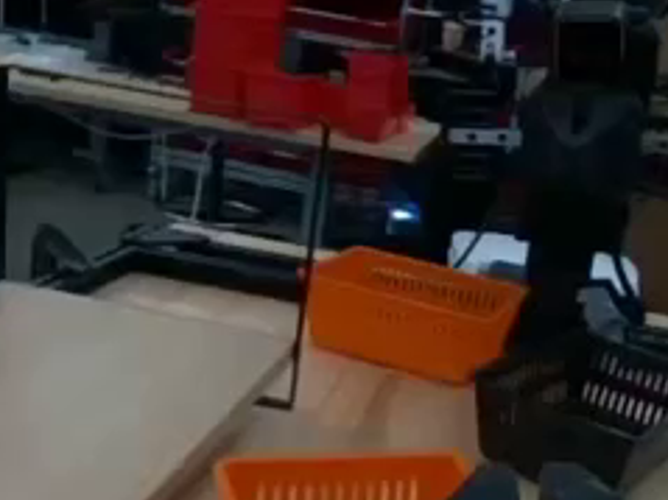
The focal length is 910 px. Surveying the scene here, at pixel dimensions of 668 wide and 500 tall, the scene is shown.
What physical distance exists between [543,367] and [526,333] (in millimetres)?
138

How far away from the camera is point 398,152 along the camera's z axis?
231.4cm

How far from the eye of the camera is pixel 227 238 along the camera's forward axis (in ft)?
3.017

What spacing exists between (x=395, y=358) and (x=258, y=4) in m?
1.819

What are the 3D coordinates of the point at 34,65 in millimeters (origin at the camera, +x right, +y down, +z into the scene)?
(-823, -506, 2744)

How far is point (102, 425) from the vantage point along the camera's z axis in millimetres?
433

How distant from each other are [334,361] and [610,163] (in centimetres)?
24.7

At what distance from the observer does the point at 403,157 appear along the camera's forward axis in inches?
90.69

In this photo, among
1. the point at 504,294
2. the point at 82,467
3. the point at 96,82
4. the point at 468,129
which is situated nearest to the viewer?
the point at 82,467

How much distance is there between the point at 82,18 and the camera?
4.074 m

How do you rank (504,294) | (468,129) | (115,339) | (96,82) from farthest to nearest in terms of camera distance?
(96,82), (504,294), (468,129), (115,339)

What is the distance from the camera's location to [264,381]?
0.522m

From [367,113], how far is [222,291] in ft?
5.376

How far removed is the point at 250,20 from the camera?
234.6 cm

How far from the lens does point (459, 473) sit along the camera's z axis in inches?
15.91

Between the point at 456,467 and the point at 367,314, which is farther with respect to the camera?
the point at 367,314

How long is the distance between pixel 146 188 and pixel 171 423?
15.480 ft

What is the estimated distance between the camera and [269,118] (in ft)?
7.748

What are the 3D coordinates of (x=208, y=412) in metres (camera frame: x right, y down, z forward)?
(-0.062, 0.082, 0.462)

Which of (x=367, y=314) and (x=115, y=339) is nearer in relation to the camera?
(x=115, y=339)

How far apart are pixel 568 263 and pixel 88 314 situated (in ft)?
1.236

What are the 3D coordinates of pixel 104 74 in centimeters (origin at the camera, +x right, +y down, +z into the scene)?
(-66.5, -51.2, 287.9)

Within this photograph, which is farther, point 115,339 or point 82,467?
point 115,339
